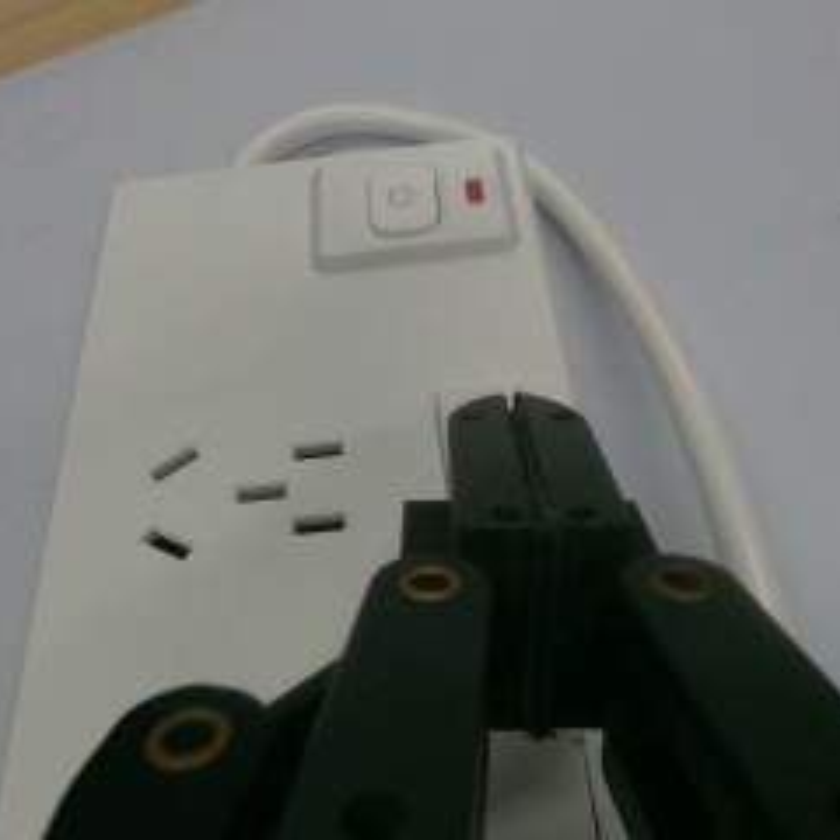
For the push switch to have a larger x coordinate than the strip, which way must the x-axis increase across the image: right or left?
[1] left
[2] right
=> 2
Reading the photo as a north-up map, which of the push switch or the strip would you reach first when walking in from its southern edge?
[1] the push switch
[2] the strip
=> 2
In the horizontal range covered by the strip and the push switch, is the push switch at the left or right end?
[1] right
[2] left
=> 1
